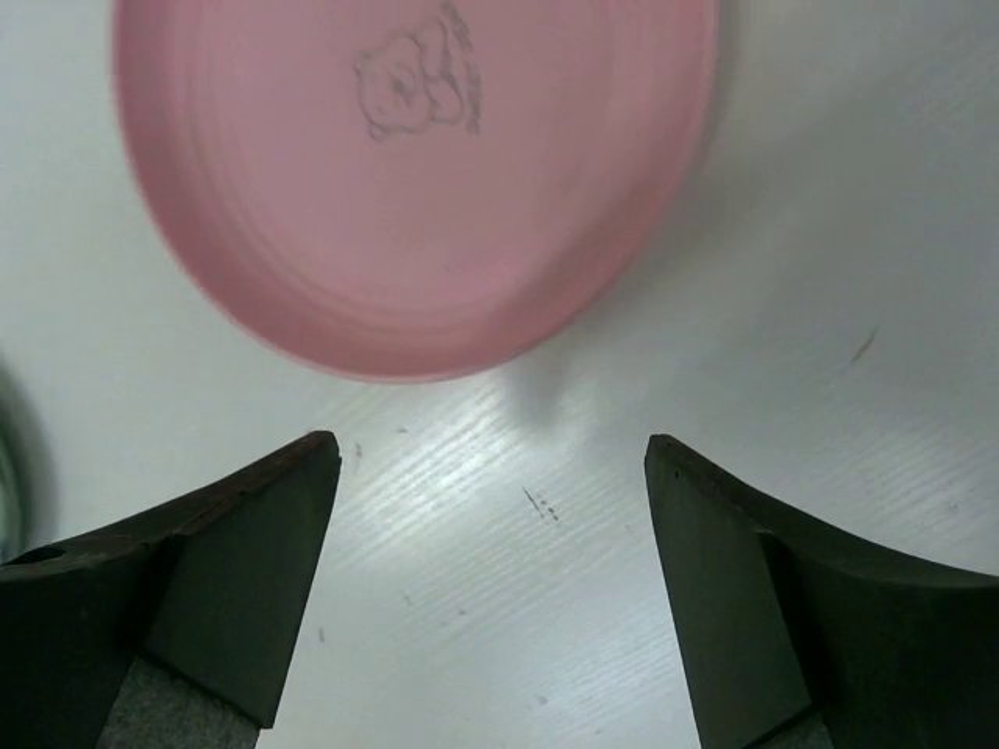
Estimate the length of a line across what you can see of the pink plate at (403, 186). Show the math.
Actual size: about 18.7 cm
Edge pixels: (144, 190), (675, 190)
Apparent size = 675 - 144 = 531 px
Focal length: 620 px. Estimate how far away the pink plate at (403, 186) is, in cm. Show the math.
Distance = focal length * actual size / apparent size = 620 * 18.7 / 531 = 21.8 cm
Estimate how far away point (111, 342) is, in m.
0.260
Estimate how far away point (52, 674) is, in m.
0.060
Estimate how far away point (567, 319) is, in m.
0.203
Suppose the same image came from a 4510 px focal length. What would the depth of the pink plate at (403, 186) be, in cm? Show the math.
Distance = focal length * actual size / apparent size = 4510 * 18.7 / 531 = 158.8 cm
